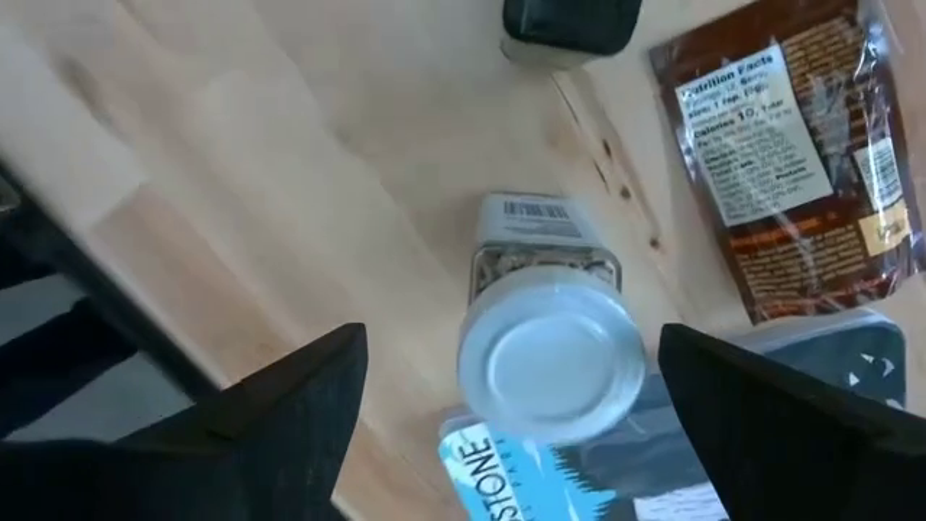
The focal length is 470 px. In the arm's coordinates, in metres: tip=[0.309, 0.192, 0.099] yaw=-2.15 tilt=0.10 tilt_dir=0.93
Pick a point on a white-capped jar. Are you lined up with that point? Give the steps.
White-capped jar: pixel (550, 348)
Spot straight below the gripper: (516, 342)
Gap right in the picture ~ 0.008 m
Gap up in the picture ~ -0.002 m
Picture right, in the arm's axes = (cos(yaw), sin(yaw)) = (cos(-2.15), sin(-2.15)) = (-0.547, -0.837)
Picture up, in the arm's axes = (-sin(yaw), cos(yaw)) = (0.837, -0.547)
Move = gap right * picture right + gap up * picture up = 0.008 * (-0.547, -0.837) + (-0.002) * (0.837, -0.547) = (-0.006, -0.006) m
Goal = tip + move = (0.309, 0.192) + (-0.006, -0.006) = (0.303, 0.186) m
Length of the move = sqrt((-0.006)**2 + (-0.006)**2) = 0.008 m
Lined up (within 0.02 m)? 0.008 < 0.02, so yes
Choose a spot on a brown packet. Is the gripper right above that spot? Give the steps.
Brown packet: pixel (789, 145)
Spot straight below the gripper: (516, 342)
Gap right in the picture ~ 0.110 m
Gap up in the picture ~ 0.035 m
Picture right, in the arm's axes = (cos(yaw), sin(yaw)) = (cos(-2.15), sin(-2.15)) = (-0.547, -0.837)
Picture up, in the arm's axes = (-sin(yaw), cos(yaw)) = (0.837, -0.547)
Move = gap right * picture right + gap up * picture up = 0.110 * (-0.547, -0.837) + 0.035 * (0.837, -0.547) = (-0.031, -0.111) m
Goal = tip + move = (0.309, 0.192) + (-0.031, -0.111) = (0.278, 0.081) m
Length of the move = sqrt((-0.031)**2 + (-0.111)**2) = 0.115 m
Lined up (within 0.02 m)? 0.115 >= 0.02, so no
